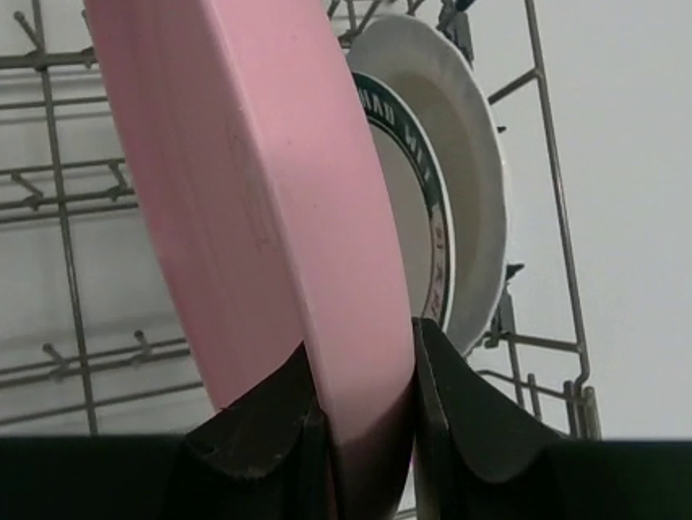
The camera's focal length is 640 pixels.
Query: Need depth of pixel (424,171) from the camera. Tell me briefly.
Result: The depth of pixel (424,171) is 28.5 cm.
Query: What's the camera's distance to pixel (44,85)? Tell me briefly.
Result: Seen from the camera, pixel (44,85) lies at a depth of 40.7 cm.
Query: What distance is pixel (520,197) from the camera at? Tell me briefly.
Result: The range from the camera to pixel (520,197) is 49.2 cm.
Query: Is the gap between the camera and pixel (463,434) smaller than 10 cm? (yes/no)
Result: yes
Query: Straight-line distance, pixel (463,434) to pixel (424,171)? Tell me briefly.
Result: Between pixel (463,434) and pixel (424,171), the distance is 21.7 cm.
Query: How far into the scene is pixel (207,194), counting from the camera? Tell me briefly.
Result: Relative to the camera, pixel (207,194) sits at a depth of 23.2 cm.
